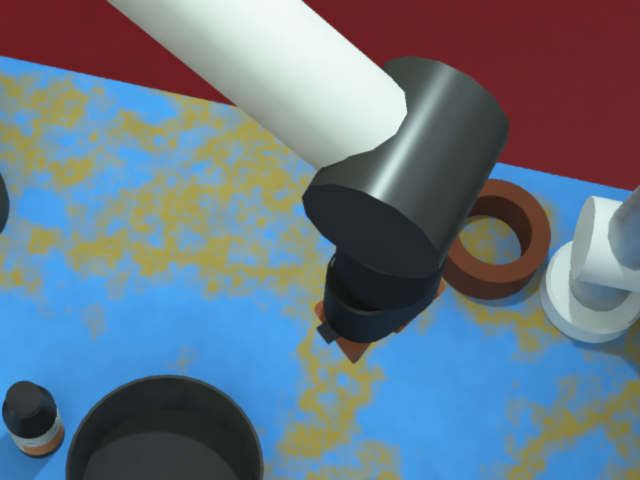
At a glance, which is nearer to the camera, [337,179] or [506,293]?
[337,179]

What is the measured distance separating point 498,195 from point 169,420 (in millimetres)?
398

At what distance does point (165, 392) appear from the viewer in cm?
114.1

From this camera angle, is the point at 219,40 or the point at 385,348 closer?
the point at 219,40

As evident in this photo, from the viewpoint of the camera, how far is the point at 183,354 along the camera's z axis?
1214 mm

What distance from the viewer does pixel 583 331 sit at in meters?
1.231

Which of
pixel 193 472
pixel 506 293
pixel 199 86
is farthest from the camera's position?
pixel 199 86

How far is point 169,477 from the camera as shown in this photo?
1.160 metres

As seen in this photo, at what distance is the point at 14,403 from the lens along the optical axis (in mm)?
1056

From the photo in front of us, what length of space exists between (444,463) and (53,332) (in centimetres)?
39.9

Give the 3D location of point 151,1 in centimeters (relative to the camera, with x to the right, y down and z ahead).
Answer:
(-8.8, -12.5, 65.0)

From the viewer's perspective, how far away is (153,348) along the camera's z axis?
1.214 metres

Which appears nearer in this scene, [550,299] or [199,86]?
[550,299]

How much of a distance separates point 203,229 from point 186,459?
239 mm

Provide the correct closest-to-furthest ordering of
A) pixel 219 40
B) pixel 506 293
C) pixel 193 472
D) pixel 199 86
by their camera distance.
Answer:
pixel 219 40 → pixel 193 472 → pixel 506 293 → pixel 199 86

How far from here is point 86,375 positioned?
1197mm

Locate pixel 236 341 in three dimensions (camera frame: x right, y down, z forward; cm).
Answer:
(-8.2, 10.0, 122.4)

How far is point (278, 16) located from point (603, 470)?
706 mm

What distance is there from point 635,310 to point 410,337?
0.739 ft

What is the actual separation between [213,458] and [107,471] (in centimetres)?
9.9

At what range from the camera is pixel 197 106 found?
4.350 feet

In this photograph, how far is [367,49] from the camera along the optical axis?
2460 mm

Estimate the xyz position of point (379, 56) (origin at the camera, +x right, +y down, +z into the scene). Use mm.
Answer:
(117, -362, 2456)
